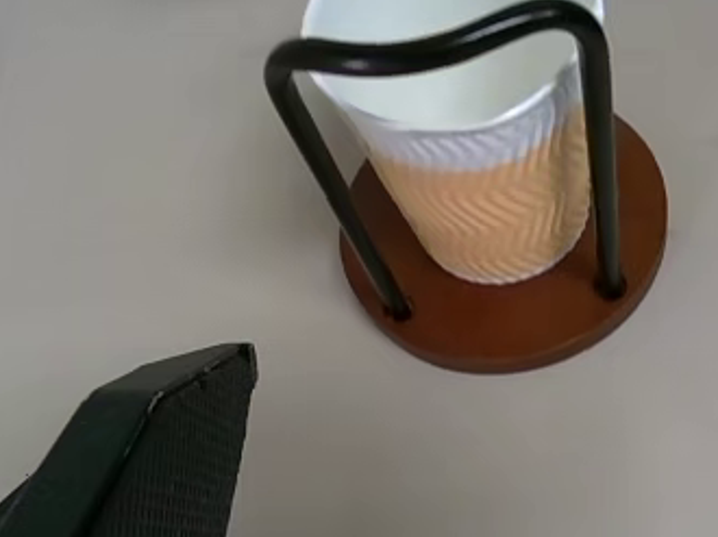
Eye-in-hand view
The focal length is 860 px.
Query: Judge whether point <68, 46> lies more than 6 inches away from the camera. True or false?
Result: true
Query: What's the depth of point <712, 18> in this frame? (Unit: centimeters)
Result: Its depth is about 28.6 centimeters.
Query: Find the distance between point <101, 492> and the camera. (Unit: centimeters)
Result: It's about 6.8 centimeters away.
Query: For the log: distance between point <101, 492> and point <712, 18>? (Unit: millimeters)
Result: Around 279 millimeters.
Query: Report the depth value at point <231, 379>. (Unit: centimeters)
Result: 9.9 centimeters, roughly.
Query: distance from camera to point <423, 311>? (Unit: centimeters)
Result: Close to 25.3 centimeters.
